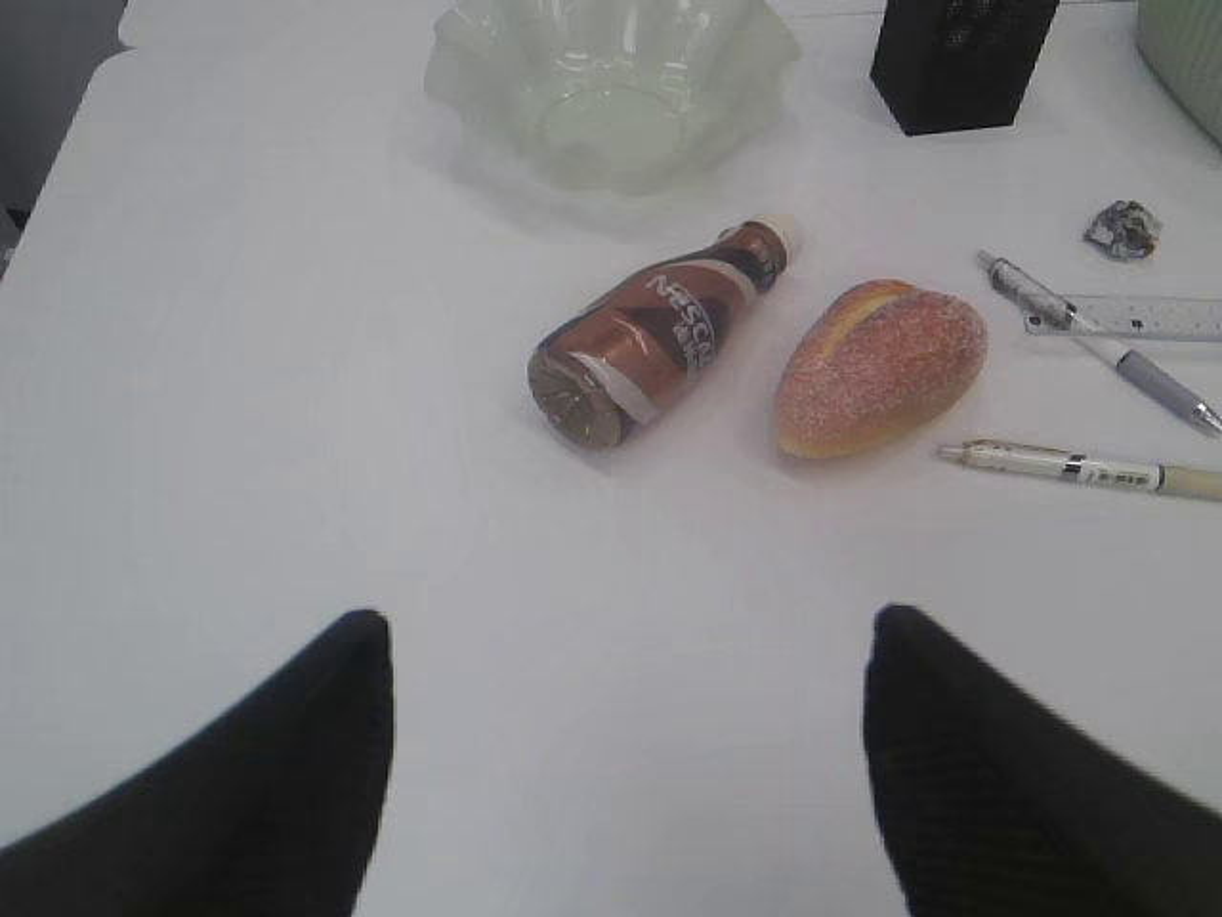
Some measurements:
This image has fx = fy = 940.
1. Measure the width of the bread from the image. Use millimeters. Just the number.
65
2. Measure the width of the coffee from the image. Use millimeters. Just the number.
56
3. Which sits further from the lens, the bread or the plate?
plate
